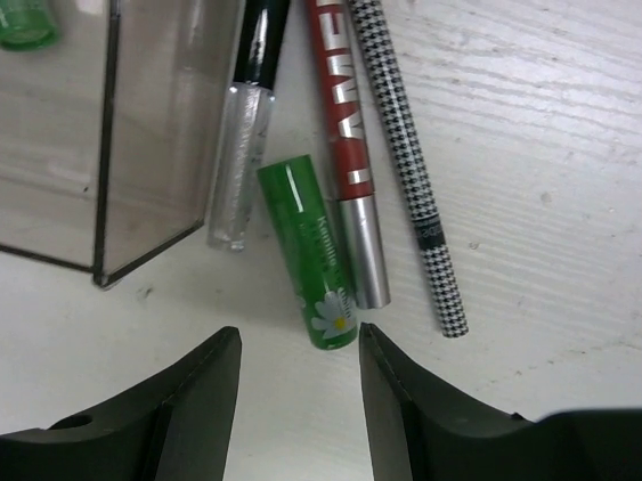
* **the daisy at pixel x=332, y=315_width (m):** 0.015
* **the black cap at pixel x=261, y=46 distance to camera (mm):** 140
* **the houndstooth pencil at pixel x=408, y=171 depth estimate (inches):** 5.9
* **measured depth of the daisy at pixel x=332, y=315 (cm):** 15.4
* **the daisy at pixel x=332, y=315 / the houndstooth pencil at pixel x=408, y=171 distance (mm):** 54
